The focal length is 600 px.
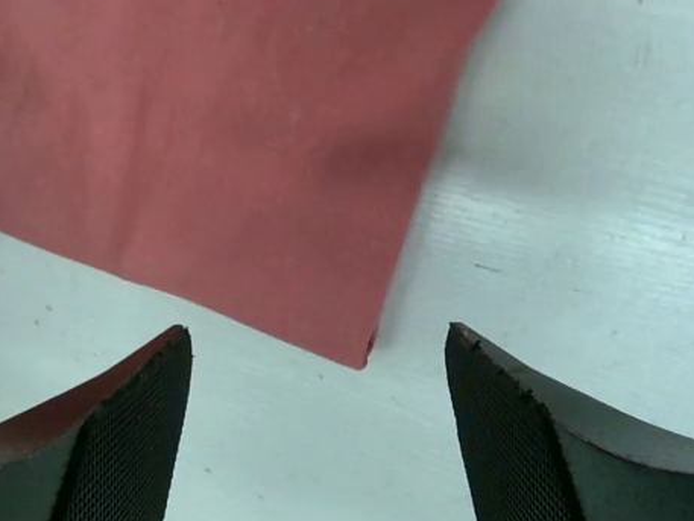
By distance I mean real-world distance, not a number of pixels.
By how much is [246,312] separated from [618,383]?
151 millimetres

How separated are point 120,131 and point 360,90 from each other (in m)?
0.10

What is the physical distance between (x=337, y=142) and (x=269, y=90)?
32 millimetres

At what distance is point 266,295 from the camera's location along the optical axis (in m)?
0.25

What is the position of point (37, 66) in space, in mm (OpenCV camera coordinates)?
(-128, -81, 240)

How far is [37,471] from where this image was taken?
6.7 centimetres

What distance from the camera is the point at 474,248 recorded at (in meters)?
0.23

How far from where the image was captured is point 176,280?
26.4 cm

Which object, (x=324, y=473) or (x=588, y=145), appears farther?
(x=324, y=473)

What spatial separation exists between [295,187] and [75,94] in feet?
0.33

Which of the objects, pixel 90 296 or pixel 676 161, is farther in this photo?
pixel 90 296

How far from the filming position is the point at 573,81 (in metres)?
0.19

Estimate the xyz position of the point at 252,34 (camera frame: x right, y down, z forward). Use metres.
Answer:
(-0.034, -0.081, 0.212)

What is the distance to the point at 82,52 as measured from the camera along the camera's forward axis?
233 millimetres

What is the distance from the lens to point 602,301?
0.722ft

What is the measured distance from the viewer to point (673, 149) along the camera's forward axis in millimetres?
194

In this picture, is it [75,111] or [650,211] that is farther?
[75,111]
